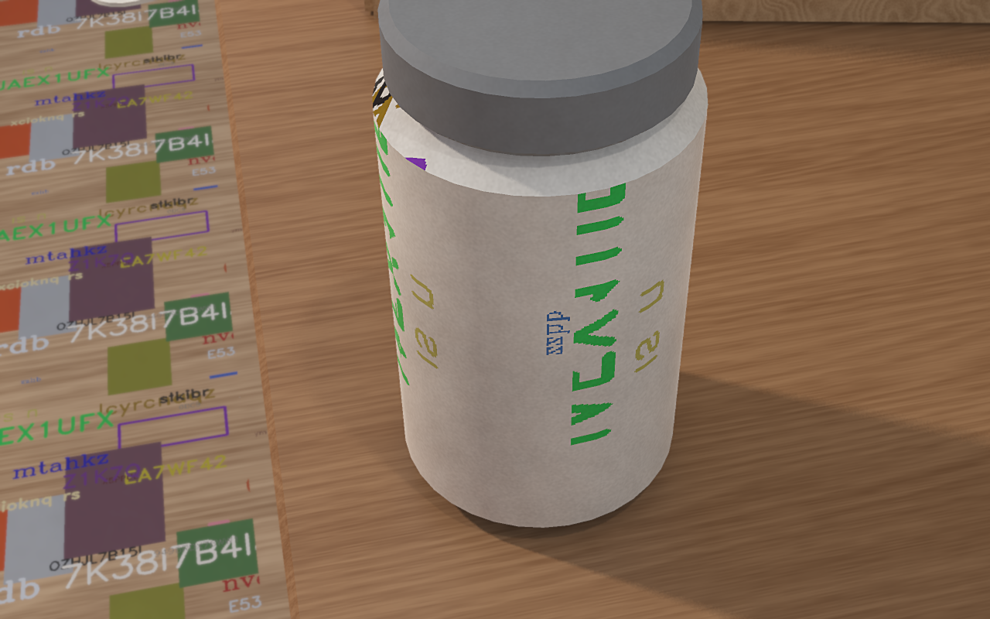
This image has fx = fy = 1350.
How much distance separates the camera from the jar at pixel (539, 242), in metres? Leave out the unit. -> 0.232
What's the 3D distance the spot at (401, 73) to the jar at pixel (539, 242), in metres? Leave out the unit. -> 0.037
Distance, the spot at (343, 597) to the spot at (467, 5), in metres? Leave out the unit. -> 0.126
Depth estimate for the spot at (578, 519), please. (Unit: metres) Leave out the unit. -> 0.287
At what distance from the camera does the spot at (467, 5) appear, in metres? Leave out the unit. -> 0.232
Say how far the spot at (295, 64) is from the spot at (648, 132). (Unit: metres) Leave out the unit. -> 0.223
